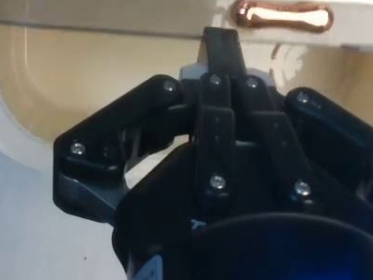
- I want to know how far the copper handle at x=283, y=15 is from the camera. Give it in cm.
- 24.7 cm
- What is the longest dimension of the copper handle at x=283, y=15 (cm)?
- 4.5 cm
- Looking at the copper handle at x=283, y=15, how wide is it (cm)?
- 1.1 cm
